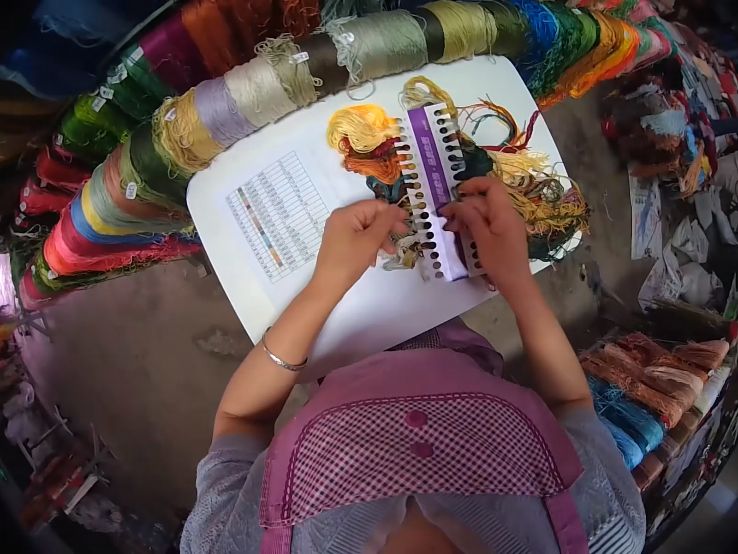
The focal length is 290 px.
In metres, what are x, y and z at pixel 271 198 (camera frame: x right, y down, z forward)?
(-0.141, -0.113, 0.386)

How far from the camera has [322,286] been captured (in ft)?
0.991

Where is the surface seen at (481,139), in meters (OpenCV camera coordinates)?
(0.168, -0.208, 0.372)

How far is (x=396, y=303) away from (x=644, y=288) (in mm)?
1975

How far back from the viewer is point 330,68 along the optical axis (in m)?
0.292

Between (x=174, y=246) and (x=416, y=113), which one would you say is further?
(x=174, y=246)

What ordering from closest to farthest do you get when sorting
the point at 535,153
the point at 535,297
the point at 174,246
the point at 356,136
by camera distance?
the point at 535,297 < the point at 356,136 < the point at 535,153 < the point at 174,246

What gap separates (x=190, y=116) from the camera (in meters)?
0.280

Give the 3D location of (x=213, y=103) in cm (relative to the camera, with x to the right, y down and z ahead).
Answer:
(-20.3, -22.4, 28.0)

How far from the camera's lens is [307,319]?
0.990ft

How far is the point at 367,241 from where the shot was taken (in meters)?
0.306

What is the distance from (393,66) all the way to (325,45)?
0.321 feet

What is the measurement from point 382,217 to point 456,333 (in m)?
0.275

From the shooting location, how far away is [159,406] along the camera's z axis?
133.7cm

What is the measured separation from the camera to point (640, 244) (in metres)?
1.212

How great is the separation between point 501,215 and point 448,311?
183 millimetres

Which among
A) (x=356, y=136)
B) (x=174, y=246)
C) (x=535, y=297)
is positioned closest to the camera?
(x=535, y=297)

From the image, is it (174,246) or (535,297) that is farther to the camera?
(174,246)

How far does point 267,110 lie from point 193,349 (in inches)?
56.20

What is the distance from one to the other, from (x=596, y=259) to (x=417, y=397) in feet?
5.298

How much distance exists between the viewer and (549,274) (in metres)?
1.273

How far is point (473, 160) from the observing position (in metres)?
0.346

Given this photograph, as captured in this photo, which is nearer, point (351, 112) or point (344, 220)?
point (344, 220)
